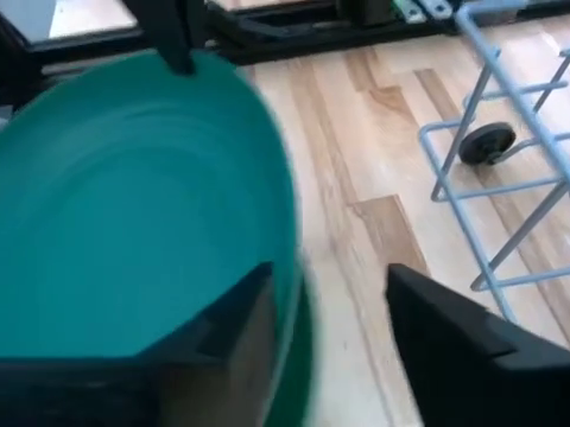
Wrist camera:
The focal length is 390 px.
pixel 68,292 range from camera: 7.2 in.
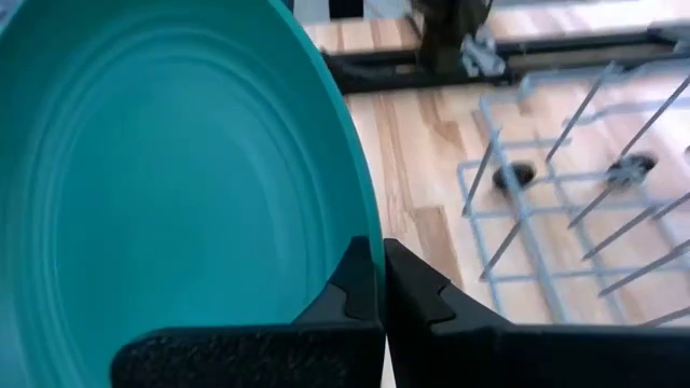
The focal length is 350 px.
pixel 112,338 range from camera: 6.2 in.
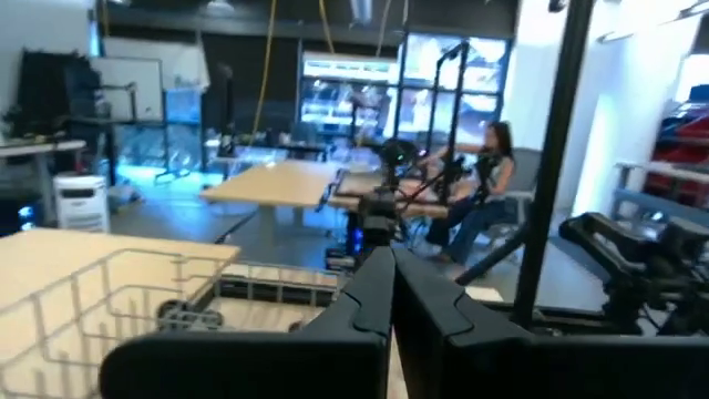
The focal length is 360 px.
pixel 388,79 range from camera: 154.4 in.
